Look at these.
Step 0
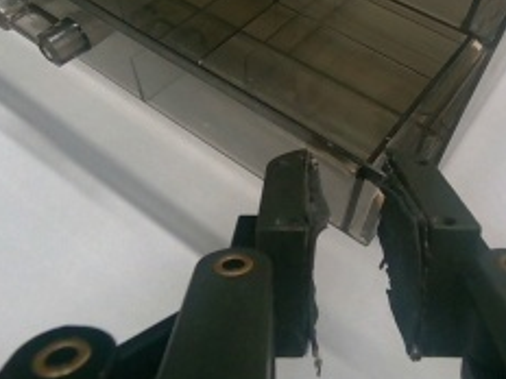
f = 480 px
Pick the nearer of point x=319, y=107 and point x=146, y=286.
point x=146, y=286
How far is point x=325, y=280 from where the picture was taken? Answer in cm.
15.5
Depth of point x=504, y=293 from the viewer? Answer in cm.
6.1
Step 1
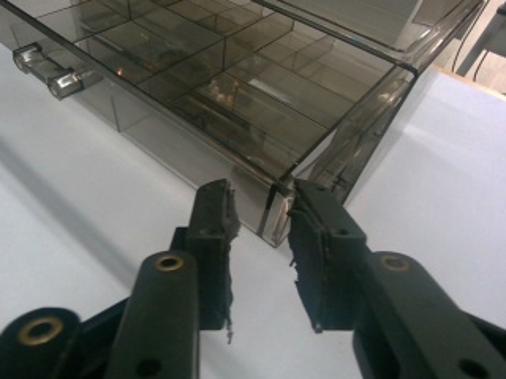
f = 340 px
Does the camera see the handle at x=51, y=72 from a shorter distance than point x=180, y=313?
Nope
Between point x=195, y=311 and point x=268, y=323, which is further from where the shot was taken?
point x=268, y=323
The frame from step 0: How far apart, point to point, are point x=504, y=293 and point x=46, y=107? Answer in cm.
18.6
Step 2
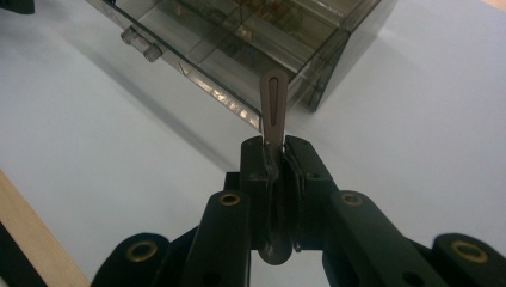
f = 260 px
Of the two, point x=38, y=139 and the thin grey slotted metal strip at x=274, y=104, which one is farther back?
point x=38, y=139
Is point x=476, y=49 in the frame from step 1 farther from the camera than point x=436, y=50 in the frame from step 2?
Yep
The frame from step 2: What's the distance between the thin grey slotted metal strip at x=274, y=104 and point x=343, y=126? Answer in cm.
17.6
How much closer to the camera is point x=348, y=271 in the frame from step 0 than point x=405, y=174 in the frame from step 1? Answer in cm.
9.6
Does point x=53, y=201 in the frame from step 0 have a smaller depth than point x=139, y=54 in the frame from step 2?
Yep
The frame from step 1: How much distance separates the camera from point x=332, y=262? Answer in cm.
7.5
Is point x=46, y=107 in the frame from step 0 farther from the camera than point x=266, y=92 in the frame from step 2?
Yep
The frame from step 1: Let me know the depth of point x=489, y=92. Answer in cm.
35.4
